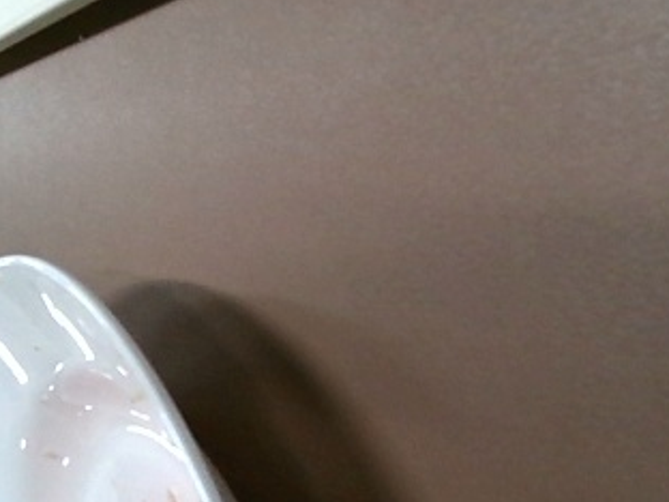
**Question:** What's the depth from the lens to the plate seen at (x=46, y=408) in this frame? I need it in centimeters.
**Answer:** The distance from the camera to the plate seen at (x=46, y=408) comes out to 25.2 centimetres.

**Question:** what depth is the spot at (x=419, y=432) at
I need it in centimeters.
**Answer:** As far as I can tell, the spot at (x=419, y=432) is 14.7 centimetres from the camera.

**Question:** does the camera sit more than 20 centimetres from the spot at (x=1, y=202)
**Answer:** yes

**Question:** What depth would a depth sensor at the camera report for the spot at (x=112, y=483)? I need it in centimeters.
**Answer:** Along the camera's viewing axis, the spot at (x=112, y=483) is 24.6 centimetres out.

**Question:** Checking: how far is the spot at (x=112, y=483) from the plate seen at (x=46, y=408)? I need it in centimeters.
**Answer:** A straight line from the spot at (x=112, y=483) to the plate seen at (x=46, y=408) would be 3.1 centimetres long.

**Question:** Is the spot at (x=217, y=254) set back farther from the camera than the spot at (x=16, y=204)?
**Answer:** no

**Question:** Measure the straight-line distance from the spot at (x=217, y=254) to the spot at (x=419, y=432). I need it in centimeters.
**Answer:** The segment joining the spot at (x=217, y=254) and the spot at (x=419, y=432) has a length of 7.2 centimetres.

